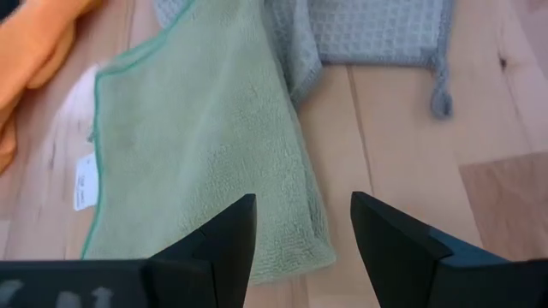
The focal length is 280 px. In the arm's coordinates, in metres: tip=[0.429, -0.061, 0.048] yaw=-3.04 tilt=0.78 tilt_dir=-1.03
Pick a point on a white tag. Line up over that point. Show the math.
White tag: at (86, 183)
Spot straight below the gripper: (330, 220)
Error right in the image ≈ -0.220 m
Error up in the image ≈ 0.043 m
Image right, in the arm's axes = (cos(yaw), sin(yaw)) = (cos(-3.04), sin(-3.04)) = (-0.995, -0.101)
Image up, in the arm's axes = (-sin(yaw), cos(yaw)) = (0.101, -0.995)
Move = error right × image right + error up × image up = -0.220 × (-0.995, -0.101) + 0.043 × (0.101, -0.995) = (0.223, -0.021) m
Goal = tip + move = (0.429, -0.061) + (0.223, -0.021) = (0.652, -0.082) m
Distance to move = √(0.223² + (-0.021)²) = 0.224 m
Already lined up (within 0.02 m)? 0.224 ≥ 0.02, so no
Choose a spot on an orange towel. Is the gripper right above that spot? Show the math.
Orange towel: at (37, 30)
Spot straight below the gripper: (330, 220)
Error right in the image ≈ -0.301 m
Error up in the image ≈ 0.214 m
Image right, in the arm's axes = (cos(yaw), sin(yaw)) = (cos(-3.04), sin(-3.04)) = (-0.995, -0.101)
Image up, in the arm's axes = (-sin(yaw), cos(yaw)) = (0.101, -0.995)
Move = error right × image right + error up × image up = -0.301 × (-0.995, -0.101) + 0.214 × (0.101, -0.995) = (0.321, -0.183) m
Goal = tip + move = (0.429, -0.061) + (0.321, -0.183) = (0.750, -0.244) m
Distance to move = √(0.321² + (-0.183)²) = 0.369 m
Lined up (within 0.02 m)? 0.369 ≥ 0.02, so no
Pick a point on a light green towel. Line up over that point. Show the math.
Light green towel: at (200, 144)
Spot straight below the gripper: (330, 220)
Error right in the image ≈ -0.078 m
Error up in the image ≈ 0.050 m
Image right, in the arm's axes = (cos(yaw), sin(yaw)) = (cos(-3.04), sin(-3.04)) = (-0.995, -0.101)
Image up, in the arm's axes = (-sin(yaw), cos(yaw)) = (0.101, -0.995)
Move = error right × image right + error up × image up = -0.078 × (-0.995, -0.101) + 0.050 × (0.101, -0.995) = (0.083, -0.042) m
Goal = tip + move = (0.429, -0.061) + (0.083, -0.042) = (0.512, -0.103) m
Distance to move = √(0.083² + (-0.042)²) = 0.093 m
Already lined up (within 0.02 m)? 0.093 ≥ 0.02, so no
